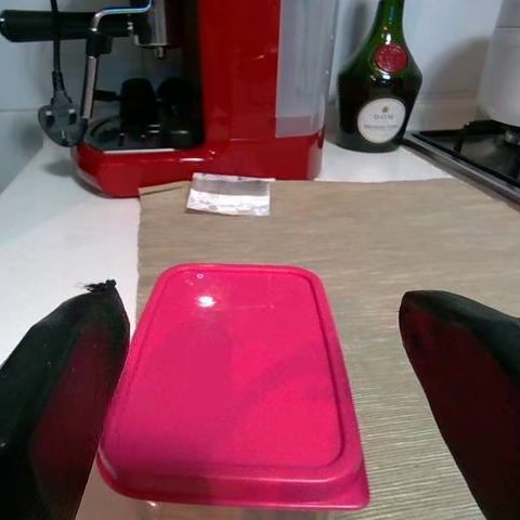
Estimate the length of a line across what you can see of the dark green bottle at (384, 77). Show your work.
Real size: about 8.9 cm
Endpoints: (348, 65), (419, 89)
Apparent size = sqrt((419 - 348)^2 + (89 - 65)^2) = 75 px
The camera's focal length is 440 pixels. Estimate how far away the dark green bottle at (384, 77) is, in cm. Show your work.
Depth = focal length * real size / apparent size = 440 * 8.9 / 75 = 52.2 cm
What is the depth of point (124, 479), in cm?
9.9
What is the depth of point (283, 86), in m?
0.397
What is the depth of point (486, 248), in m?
0.333
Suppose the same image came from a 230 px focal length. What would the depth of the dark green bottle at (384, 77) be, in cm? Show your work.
Depth = focal length * real size / apparent size = 230 * 8.9 / 75 = 27.3 cm
